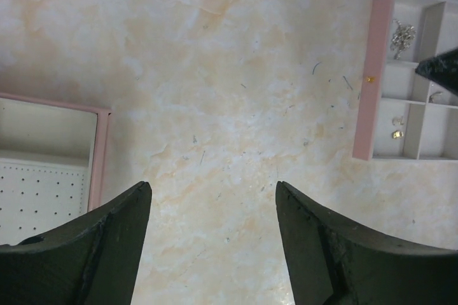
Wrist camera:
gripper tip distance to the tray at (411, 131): 390 mm
